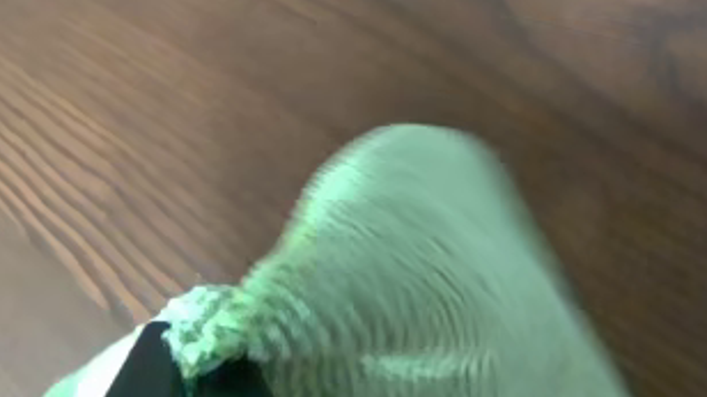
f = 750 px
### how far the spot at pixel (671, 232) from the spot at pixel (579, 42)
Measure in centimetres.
9.3 cm.

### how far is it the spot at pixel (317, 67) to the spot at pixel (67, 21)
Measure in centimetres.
19.7 cm.

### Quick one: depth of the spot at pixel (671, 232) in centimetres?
32.7 cm.

